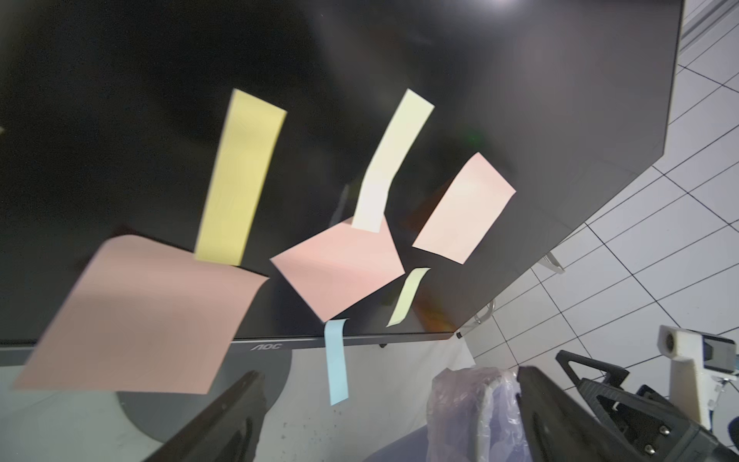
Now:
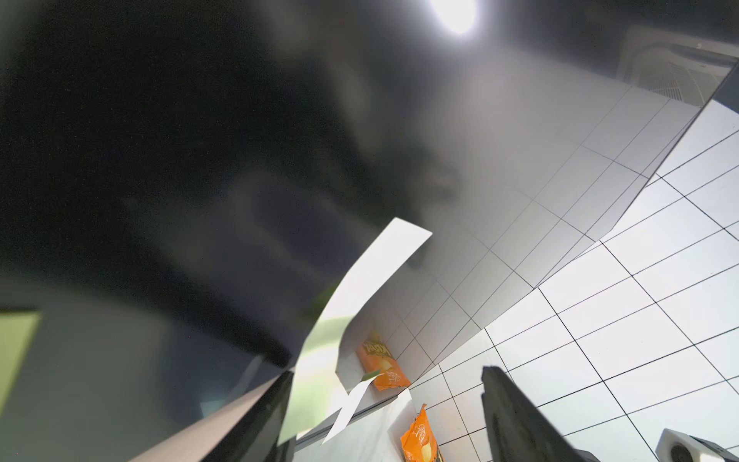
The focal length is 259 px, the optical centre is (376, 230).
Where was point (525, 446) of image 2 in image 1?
on the gripper
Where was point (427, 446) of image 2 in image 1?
hidden
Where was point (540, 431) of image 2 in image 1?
on the gripper
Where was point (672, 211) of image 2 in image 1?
out of view
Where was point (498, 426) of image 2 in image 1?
on the gripper
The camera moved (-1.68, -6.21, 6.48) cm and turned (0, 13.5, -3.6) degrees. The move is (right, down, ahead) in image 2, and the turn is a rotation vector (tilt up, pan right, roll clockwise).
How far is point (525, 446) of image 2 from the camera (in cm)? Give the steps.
In image 1: it moves with the camera, so can't triangulate
Depth ≈ 6.4 cm
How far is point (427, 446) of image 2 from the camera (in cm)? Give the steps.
In image 1: hidden, so can't triangulate
Depth ≈ 59.4 cm
